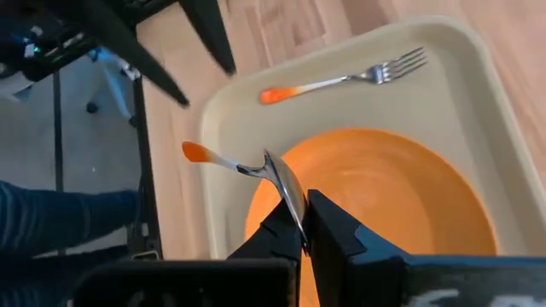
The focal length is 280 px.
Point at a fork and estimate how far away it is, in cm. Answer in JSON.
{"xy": [341, 81], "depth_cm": 35.1}
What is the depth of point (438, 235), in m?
0.28
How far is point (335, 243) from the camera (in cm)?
6.6
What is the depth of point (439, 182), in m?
0.28
